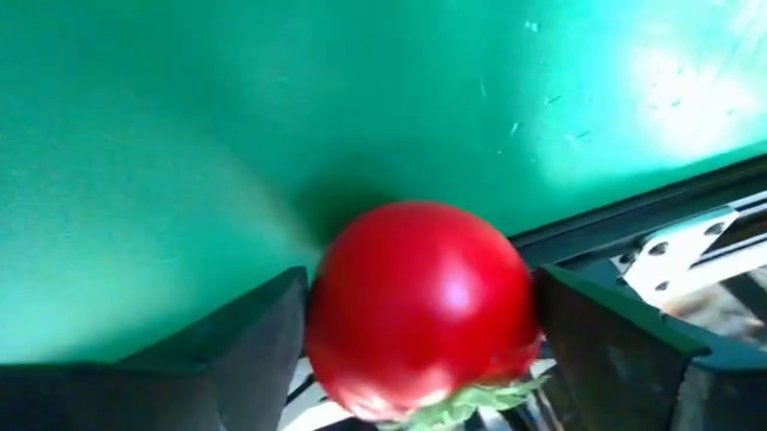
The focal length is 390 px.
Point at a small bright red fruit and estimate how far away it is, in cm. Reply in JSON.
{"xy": [420, 305], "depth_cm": 8.8}
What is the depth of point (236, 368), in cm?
6.5
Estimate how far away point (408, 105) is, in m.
0.107
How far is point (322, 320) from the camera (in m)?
0.095
